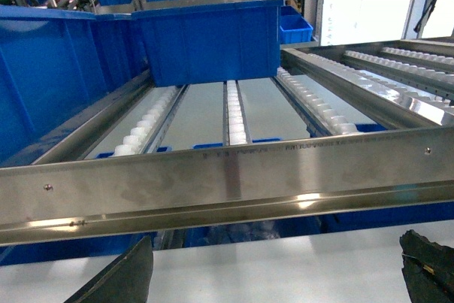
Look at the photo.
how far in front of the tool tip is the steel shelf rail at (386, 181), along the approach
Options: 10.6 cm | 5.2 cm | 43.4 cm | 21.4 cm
21.4 cm
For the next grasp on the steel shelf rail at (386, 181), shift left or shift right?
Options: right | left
right
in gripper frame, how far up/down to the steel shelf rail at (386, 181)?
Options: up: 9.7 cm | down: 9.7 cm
down: 9.7 cm
